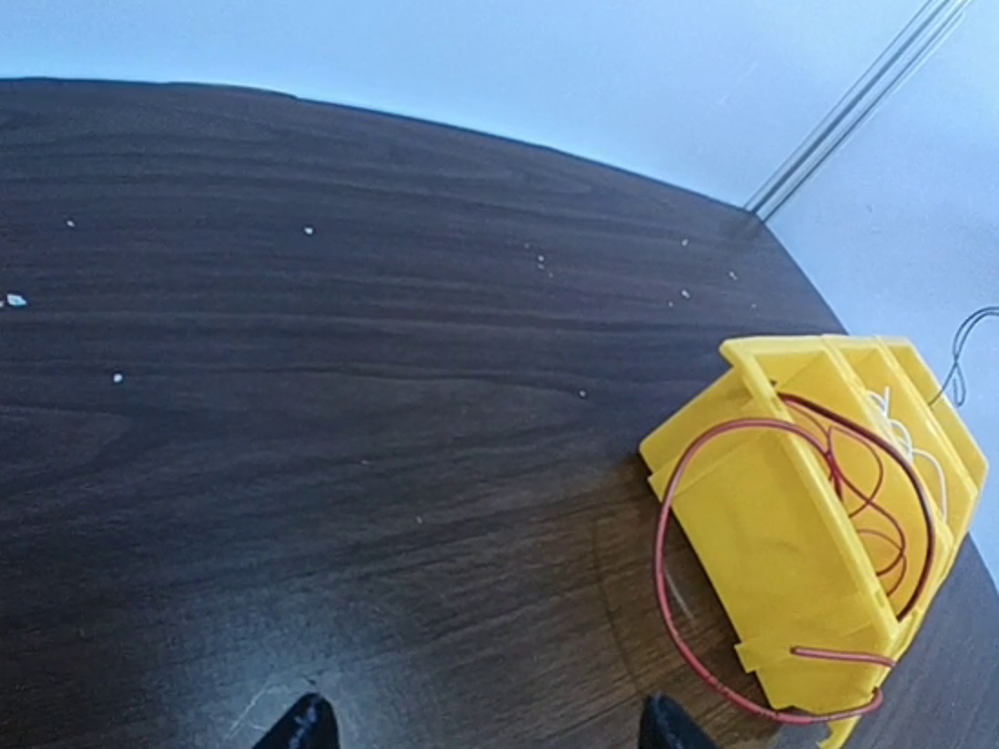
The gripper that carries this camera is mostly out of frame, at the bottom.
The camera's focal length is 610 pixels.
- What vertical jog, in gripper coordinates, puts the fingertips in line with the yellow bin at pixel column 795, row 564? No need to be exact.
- Down 0.06 metres.
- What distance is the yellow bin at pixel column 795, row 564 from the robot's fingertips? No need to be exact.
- About 0.18 metres.
